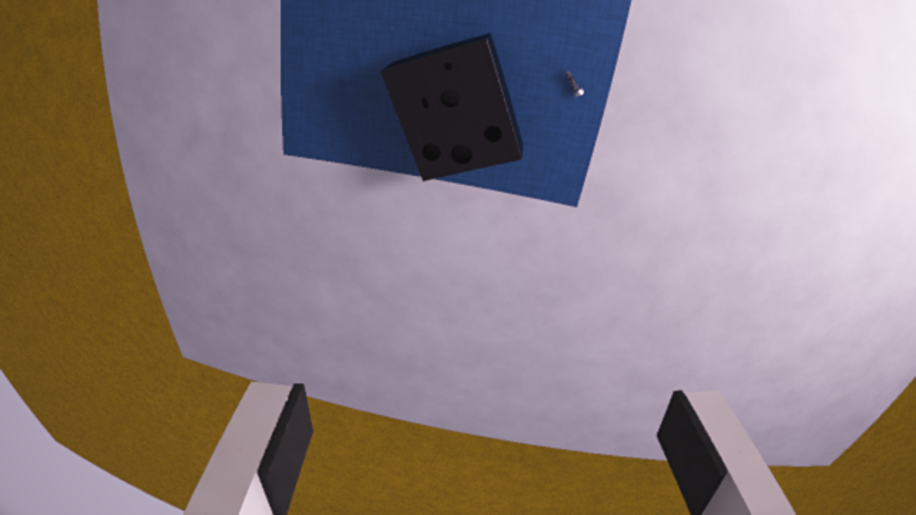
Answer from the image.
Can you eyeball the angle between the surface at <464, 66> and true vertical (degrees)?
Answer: 90
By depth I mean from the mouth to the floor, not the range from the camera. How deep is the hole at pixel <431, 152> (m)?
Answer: 0.014
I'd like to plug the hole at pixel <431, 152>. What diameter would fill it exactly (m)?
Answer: 0.017
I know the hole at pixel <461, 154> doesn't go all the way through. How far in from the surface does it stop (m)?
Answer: 0.014
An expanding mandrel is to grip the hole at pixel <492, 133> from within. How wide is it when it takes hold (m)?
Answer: 0.015
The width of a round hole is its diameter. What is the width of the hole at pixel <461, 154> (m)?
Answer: 0.019
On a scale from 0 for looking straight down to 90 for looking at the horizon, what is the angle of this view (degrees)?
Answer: 36
